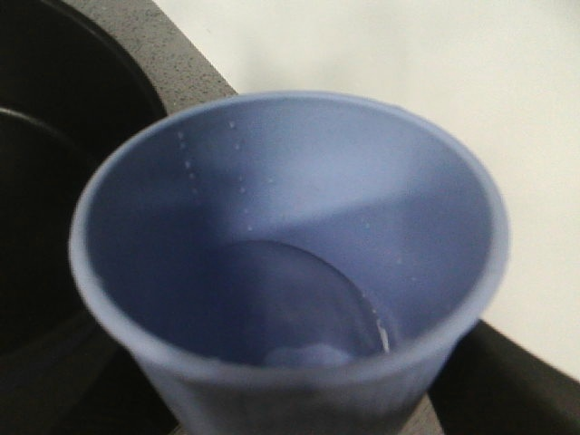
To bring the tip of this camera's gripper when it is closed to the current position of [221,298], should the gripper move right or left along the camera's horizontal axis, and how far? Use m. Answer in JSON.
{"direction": "left", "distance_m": 0.025}

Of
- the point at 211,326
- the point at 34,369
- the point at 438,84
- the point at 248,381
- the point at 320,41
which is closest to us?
the point at 248,381

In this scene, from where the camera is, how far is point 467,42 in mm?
298

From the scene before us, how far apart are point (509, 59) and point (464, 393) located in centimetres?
26.2

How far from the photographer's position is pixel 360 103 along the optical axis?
0.411ft

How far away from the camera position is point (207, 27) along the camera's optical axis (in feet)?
1.331

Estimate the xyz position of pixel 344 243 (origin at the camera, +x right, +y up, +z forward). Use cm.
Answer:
(1.7, -1.2, 14.8)

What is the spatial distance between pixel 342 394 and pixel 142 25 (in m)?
0.422

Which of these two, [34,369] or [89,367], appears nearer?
[89,367]

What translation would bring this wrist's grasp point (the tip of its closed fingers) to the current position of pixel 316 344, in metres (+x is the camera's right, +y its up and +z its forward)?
(0.008, -0.019, 0.049)

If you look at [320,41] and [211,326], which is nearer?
[211,326]

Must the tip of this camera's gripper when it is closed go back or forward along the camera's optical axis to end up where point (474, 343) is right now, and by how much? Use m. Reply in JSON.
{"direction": "back", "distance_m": 0.029}

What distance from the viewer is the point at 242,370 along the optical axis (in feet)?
0.210

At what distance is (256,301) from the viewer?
15.8cm

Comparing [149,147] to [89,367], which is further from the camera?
[149,147]

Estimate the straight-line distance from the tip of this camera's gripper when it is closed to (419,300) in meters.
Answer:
0.035

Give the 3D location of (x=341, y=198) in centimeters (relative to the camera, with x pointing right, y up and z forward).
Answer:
(1.5, 0.3, 14.1)

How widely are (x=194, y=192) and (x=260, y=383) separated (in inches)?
2.93

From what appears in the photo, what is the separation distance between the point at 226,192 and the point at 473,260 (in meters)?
0.075

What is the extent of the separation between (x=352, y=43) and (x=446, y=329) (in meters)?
0.304

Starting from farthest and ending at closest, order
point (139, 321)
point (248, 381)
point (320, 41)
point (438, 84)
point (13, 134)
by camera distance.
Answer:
point (320, 41), point (438, 84), point (13, 134), point (139, 321), point (248, 381)

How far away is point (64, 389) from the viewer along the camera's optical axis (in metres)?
0.074

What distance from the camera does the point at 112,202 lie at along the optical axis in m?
0.098

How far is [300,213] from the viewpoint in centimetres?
14.8

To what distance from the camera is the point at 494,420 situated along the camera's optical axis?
0.079 m

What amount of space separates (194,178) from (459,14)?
0.804 feet

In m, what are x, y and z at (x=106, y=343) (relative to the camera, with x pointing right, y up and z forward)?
(-0.037, -0.027, 0.089)
